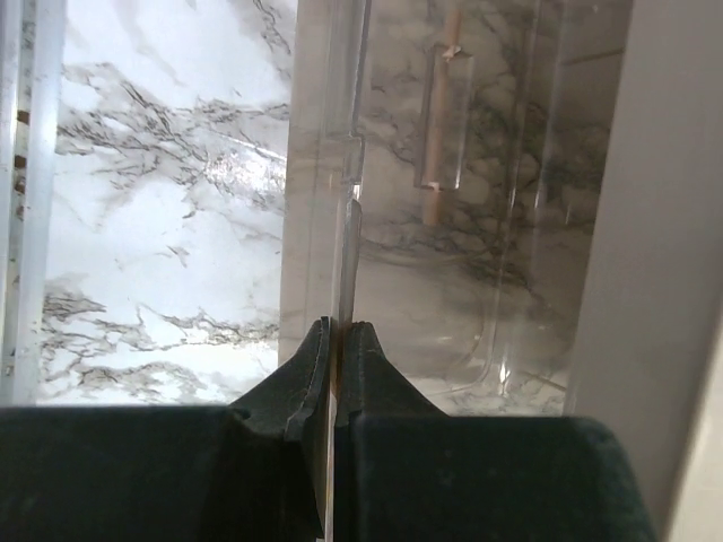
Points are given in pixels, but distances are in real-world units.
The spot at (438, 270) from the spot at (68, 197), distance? Roughly 26.6 centimetres.
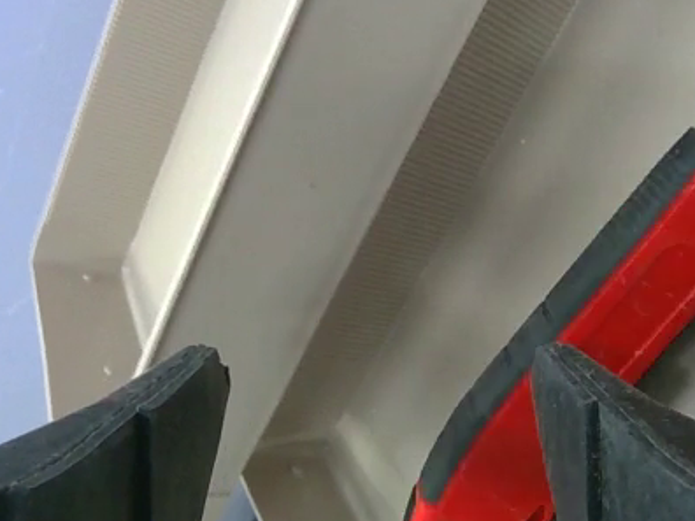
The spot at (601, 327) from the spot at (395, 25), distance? Roughly 8.3 centimetres.
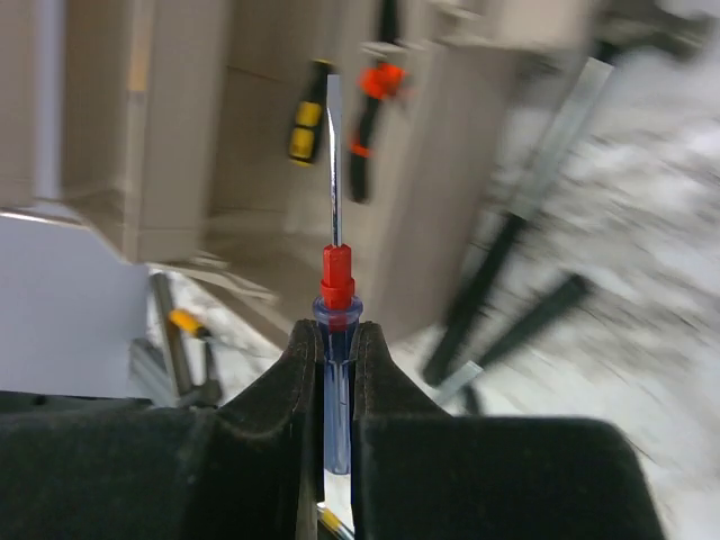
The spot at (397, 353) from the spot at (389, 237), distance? Roughly 15.5 centimetres.
